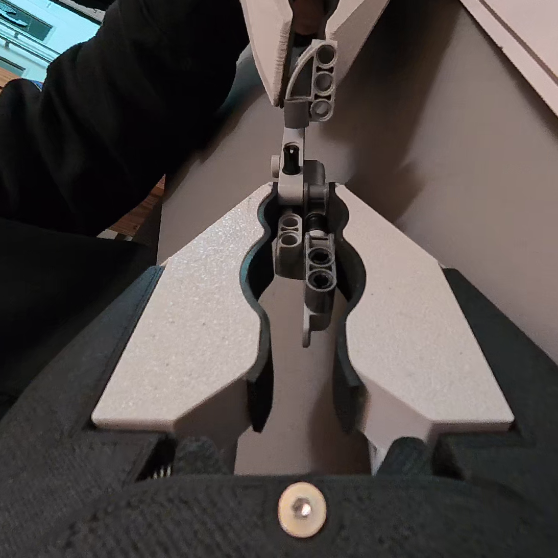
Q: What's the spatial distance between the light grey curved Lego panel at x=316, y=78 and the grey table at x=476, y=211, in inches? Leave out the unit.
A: 2.6
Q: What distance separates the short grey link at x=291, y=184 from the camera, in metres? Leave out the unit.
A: 0.125
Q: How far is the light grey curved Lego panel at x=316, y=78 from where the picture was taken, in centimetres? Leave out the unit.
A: 12.1
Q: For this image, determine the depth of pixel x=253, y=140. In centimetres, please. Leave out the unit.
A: 28.5
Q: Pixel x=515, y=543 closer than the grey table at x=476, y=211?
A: yes
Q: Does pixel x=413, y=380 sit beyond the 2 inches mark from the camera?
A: yes
